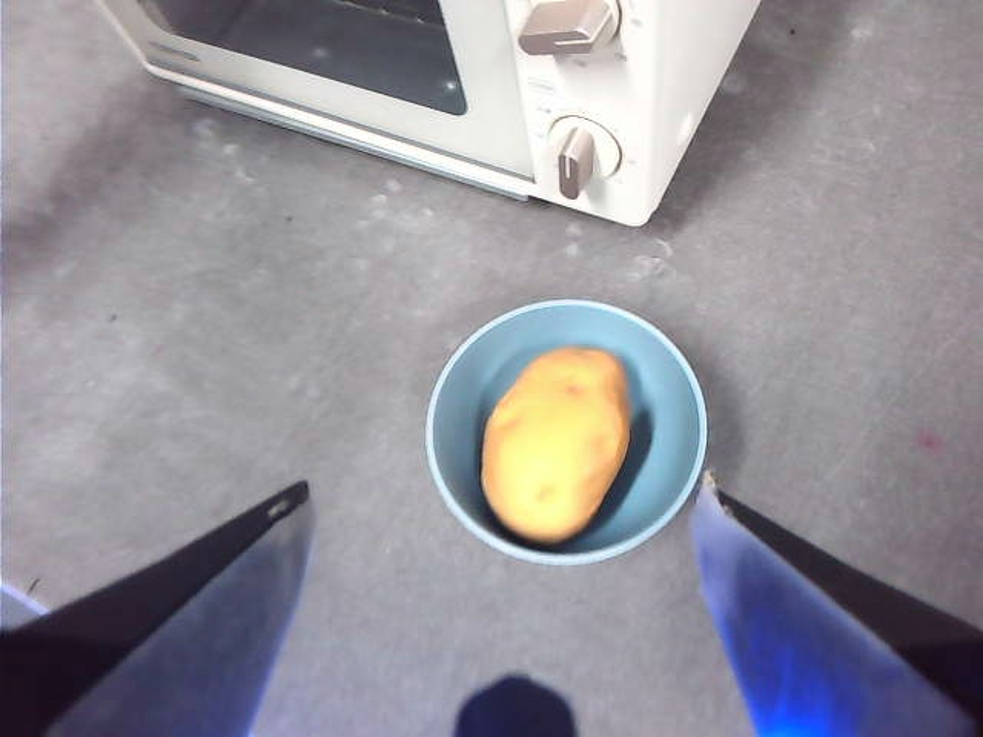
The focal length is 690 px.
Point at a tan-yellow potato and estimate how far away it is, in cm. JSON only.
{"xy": [556, 442], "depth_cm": 29.4}
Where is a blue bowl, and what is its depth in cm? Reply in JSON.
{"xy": [671, 380], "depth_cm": 31.5}
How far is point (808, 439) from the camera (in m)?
0.335
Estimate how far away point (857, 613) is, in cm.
8.5
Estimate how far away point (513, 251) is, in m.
0.406
